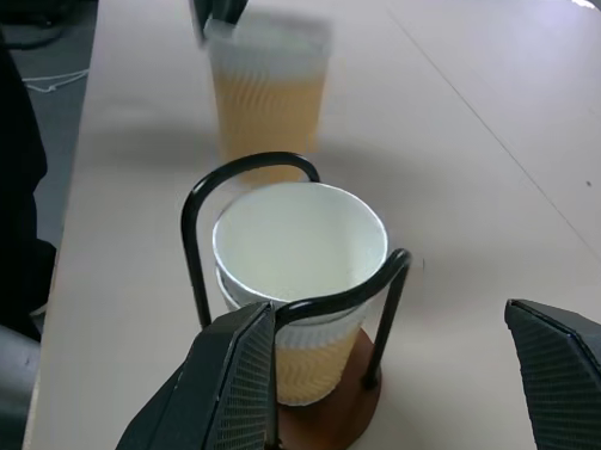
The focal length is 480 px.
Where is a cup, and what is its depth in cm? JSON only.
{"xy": [268, 59], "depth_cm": 27.2}
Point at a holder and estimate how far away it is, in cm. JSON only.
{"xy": [305, 435], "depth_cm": 24.1}
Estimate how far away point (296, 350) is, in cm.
19.3
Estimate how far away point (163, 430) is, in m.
0.06
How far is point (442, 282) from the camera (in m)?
0.33
